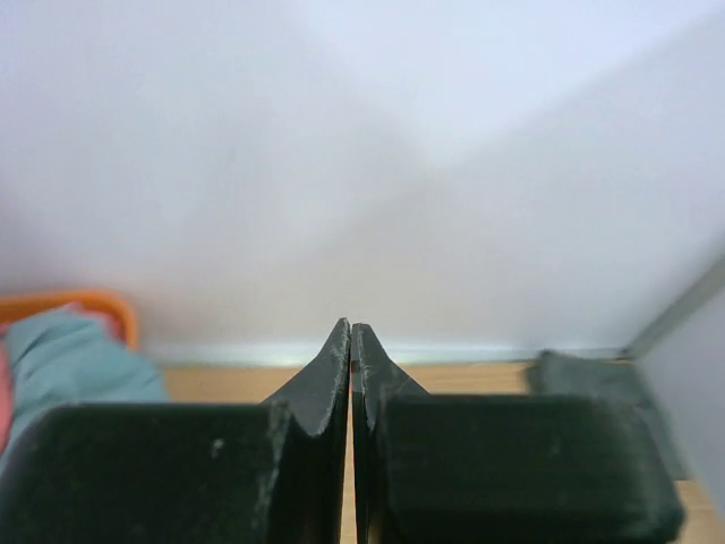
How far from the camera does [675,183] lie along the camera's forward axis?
2.050 feet

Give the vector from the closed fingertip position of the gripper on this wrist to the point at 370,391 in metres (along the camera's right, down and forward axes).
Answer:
(0.005, 0.004, -0.064)

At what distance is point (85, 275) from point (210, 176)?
0.24 metres

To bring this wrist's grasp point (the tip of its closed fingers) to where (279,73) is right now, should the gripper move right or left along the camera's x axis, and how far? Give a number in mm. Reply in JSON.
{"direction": "left", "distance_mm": 80}

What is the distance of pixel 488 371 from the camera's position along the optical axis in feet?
2.81

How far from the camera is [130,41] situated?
40.1 centimetres

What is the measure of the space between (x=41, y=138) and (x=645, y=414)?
3.381ft

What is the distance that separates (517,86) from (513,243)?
24.6cm

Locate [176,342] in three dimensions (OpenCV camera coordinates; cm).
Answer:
(-30.5, 11.1, 72.1)

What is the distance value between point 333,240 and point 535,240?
306 mm

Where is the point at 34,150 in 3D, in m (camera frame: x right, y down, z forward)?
(-0.345, -0.130, 0.461)

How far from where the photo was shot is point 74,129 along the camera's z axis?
1.479 ft

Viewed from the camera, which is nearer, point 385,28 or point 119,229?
point 385,28

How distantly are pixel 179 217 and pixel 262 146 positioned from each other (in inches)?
5.65

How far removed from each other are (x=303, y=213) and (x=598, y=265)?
0.50 m

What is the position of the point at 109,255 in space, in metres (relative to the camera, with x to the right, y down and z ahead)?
(-0.330, -0.025, 0.574)

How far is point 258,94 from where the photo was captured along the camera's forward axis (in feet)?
1.49

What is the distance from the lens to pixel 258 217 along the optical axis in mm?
564

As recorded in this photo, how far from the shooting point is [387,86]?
18.35 inches

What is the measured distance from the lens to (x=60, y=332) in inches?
22.36

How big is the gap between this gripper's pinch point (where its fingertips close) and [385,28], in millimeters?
375

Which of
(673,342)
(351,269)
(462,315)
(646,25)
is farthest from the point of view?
(673,342)

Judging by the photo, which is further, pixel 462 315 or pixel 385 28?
pixel 462 315

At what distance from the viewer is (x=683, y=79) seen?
50.8 centimetres

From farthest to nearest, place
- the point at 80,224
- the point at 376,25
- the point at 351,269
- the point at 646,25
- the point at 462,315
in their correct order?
1. the point at 462,315
2. the point at 351,269
3. the point at 80,224
4. the point at 646,25
5. the point at 376,25

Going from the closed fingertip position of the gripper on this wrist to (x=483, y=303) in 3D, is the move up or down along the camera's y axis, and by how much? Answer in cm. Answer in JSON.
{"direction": "down", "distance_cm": 3.1}
